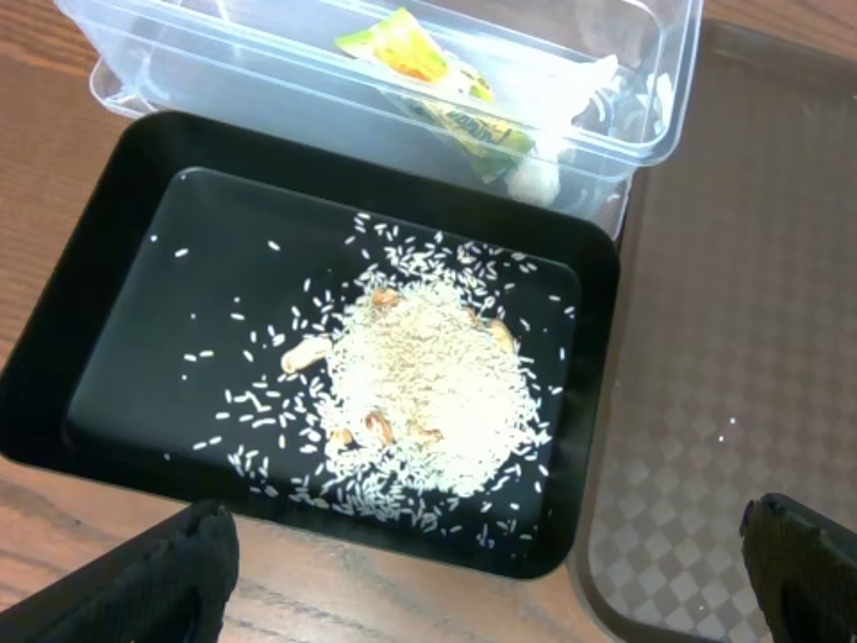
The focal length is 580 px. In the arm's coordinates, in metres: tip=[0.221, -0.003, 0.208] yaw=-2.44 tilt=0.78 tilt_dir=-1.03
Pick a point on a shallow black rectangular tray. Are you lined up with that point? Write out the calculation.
Shallow black rectangular tray: at (174, 149)
Going straight down, the gripper lands at: (419, 514)
Error right in the picture ≈ -0.146 m
Error up in the picture ≈ 0.191 m
Picture right, in the arm's axes = (cos(yaw), sin(yaw)) = (cos(-2.44), sin(-2.44)) = (-0.764, -0.645)
Picture up, in the arm's axes = (-sin(yaw), cos(yaw)) = (0.645, -0.764)
Move = error right · picture right + error up · picture up = -0.146 · (-0.764, -0.645) + 0.191 · (0.645, -0.764) = (0.235, -0.052) m
New position = tip + move = (0.221, -0.003) + (0.235, -0.052) = (0.456, -0.055) m
Distance to move = √(0.235² + (-0.052)²) = 0.241 m
Lined up (within 0.02 m)? 0.241 ≥ 0.02, so no
